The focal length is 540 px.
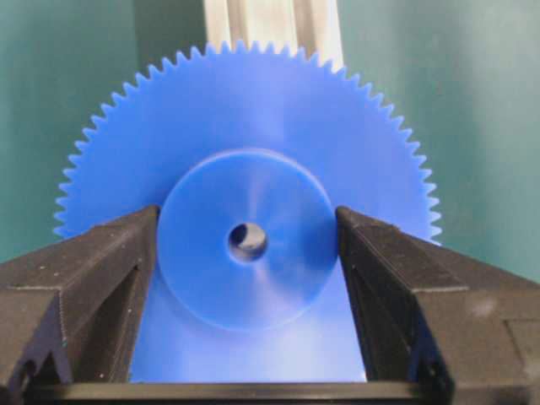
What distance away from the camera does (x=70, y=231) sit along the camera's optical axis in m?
0.165

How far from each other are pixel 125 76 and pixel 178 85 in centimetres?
10.5

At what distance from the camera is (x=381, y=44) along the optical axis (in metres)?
0.238

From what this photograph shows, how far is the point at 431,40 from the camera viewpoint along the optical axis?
0.770 feet

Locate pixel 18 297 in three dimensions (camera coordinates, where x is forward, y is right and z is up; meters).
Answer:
(0.093, -0.042, -0.017)

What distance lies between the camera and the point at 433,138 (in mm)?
231

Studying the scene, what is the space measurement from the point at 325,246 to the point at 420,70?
0.116 m

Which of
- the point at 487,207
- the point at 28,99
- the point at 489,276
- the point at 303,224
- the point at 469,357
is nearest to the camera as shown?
the point at 469,357

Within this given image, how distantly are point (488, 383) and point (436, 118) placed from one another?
6.82 inches

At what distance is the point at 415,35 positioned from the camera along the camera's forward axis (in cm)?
23.6

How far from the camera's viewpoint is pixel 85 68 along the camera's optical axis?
0.859 ft

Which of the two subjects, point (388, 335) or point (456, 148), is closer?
point (388, 335)

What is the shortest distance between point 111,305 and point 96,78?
0.514ft

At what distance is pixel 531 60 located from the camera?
0.227 meters

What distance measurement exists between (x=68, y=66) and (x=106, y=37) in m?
0.024

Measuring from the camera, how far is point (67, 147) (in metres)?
0.260

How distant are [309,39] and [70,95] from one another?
0.125 m

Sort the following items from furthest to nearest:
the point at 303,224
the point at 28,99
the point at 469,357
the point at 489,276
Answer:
the point at 28,99 > the point at 303,224 > the point at 489,276 > the point at 469,357

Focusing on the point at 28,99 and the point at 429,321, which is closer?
the point at 429,321

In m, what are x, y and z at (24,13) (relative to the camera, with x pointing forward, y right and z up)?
(0.270, -0.119, 0.094)

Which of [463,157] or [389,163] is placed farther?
[463,157]

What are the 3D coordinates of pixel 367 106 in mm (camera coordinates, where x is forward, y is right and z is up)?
(165, 33, 28)

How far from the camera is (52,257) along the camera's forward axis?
0.114 meters
